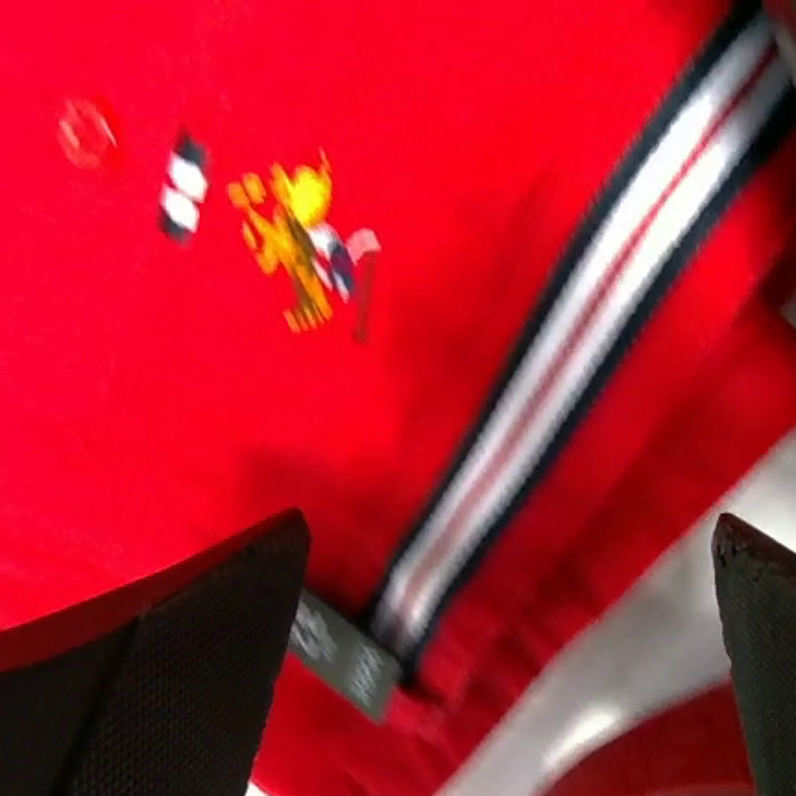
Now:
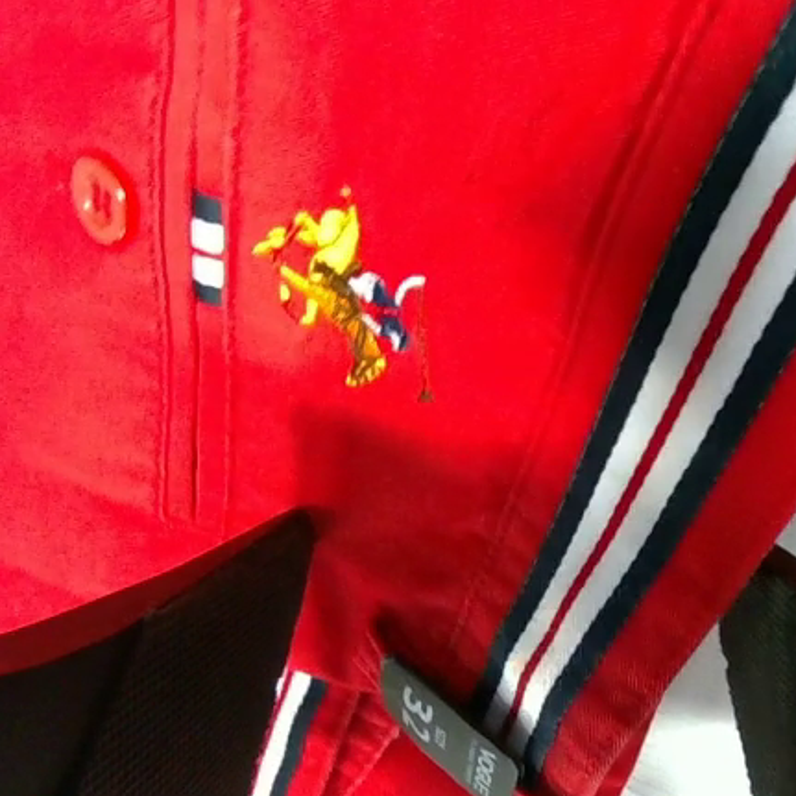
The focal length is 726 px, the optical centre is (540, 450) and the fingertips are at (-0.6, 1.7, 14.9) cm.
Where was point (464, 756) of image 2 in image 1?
[348, 662]
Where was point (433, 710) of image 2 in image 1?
[325, 623]
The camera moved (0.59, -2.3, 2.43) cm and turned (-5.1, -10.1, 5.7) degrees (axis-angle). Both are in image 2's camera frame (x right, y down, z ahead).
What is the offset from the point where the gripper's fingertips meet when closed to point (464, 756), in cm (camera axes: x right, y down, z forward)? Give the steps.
Match in image 1: (348, 662)
Lens distortion: small
Without the rotation = (348, 662) rotated by (5.1, 10.1, -5.7) degrees = (500, 599)
Disparity in y = 599 - 756 = -157 px
Pixels from centre = 599 - 450 = 149 px
Depth = (focal length * move down - pixels from centre * move ahead) / disparity = (726 * (-2.3) - 149 * 2.43) / (-157) = (-1669.8 - 362.07) / (-157) = -2031.87 / (-157) = 12.9 cm
Right of the camera = (x - centre x) * depth / focal length = (464 - 540) * 12.9 / 726 = -1.4 cm
Down from the camera = (y - centre y) * depth / focal length = (756 - 450) * 12.9 / 726 = 5.4 cm
From the fingertips = (right, down, depth) - fingertips = (-1.4, 5.4, 12.9) - (-0.6, 1.7, 14.9) = (-0.8, 3.7, -2.0) cm
Is that point where the fingertips would close? maybe
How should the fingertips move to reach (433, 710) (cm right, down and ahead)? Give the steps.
Match in image 1: (325, 623)
Lens distortion: small
Without the rotation = (325, 623) rotated by (5.1, 10.1, -5.7) degrees = (475, 565)
Disparity in y = 565 - 710 = -145 px
Pixels from centre = 565 - 450 = 115 px
Depth = (focal length * move down - pixels from centre * move ahead) / disparity = (726 * (-2.3) - 115 * 2.43) / (-145) = (-1669.8 - 279.45) / (-145) = -1949.25 / (-145) = 13.4 cm
Right of the camera = (x - centre x) * depth / focal length = (433 - 540) * 13.4 / 726 = -2.0 cm
Down from the camera = (y - centre y) * depth / focal length = (710 - 450) * 13.4 / 726 = 4.8 cm
From the fingertips = (right, down, depth) - fingertips = (-2.0, 4.8, 13.4) - (-0.6, 1.7, 14.9) = (-1.4, 3.1, -1.5) cm
Is that point where the fingertips would close? maybe
